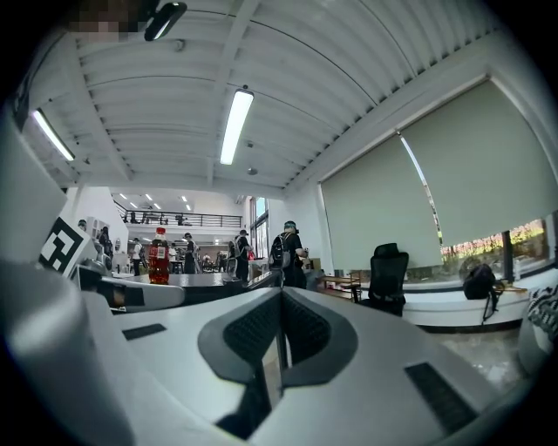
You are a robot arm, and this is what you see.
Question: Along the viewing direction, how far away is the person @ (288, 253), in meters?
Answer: About 1.64 metres.

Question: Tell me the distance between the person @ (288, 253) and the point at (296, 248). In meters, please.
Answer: About 0.15 metres.

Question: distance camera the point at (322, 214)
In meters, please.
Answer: About 2.42 metres.

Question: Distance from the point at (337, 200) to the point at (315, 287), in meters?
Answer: About 1.53 metres.

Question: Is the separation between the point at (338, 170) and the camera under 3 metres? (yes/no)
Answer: Yes.

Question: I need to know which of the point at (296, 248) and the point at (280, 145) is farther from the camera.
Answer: The point at (280, 145).

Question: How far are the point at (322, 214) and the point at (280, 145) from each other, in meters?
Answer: About 1.45 metres.

